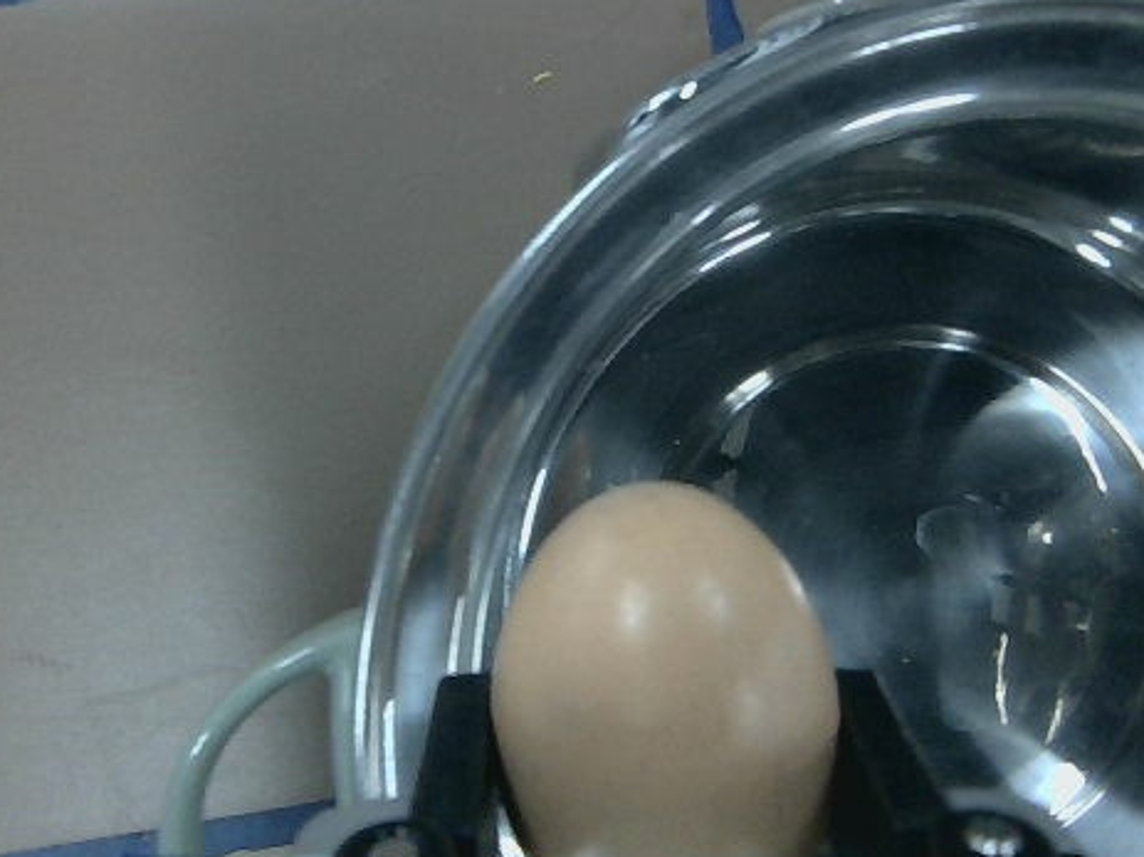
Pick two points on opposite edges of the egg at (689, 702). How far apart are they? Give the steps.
Real size ≈ 4.3 cm
Edges: (492, 702), (836, 702)
Apparent size = 836 - 492 = 344 px
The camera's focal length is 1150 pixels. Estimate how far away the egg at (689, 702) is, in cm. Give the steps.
Depth = focal length · real size / apparent size = 1150 · 4.3 / 344 = 14.4 cm
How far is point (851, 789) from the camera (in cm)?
13.9
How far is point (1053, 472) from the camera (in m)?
0.282
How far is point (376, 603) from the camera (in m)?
0.183
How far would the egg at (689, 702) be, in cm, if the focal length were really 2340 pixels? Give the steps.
Depth = focal length · real size / apparent size = 2340 · 4.3 / 344 = 29.2 cm
